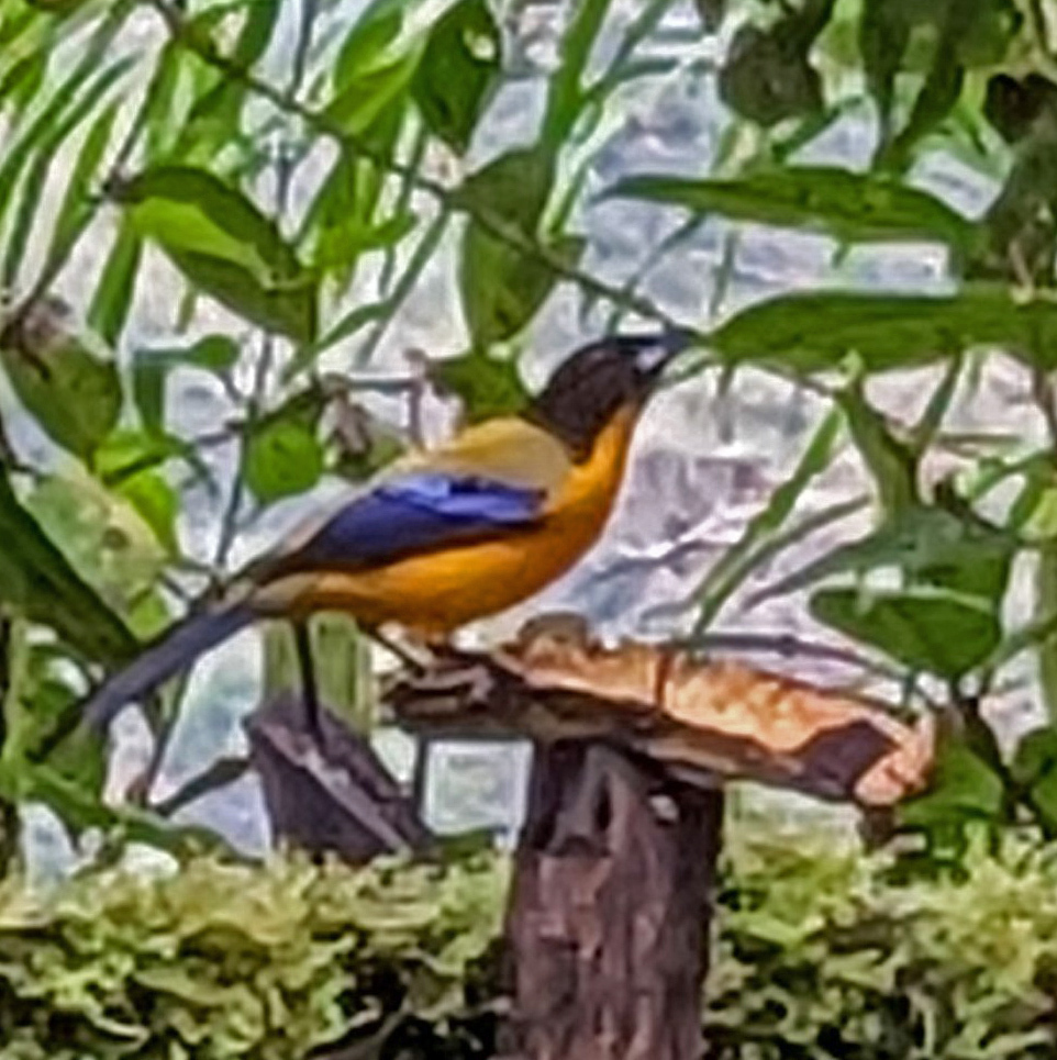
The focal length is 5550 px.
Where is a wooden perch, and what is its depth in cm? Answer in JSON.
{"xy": [672, 712], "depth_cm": 147.7}
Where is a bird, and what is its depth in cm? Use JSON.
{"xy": [440, 526], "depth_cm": 152.6}
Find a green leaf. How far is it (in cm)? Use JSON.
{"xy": [812, 202], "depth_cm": 155.1}
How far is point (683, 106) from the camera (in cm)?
170.3
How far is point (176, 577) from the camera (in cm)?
168.4
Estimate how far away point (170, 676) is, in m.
1.660
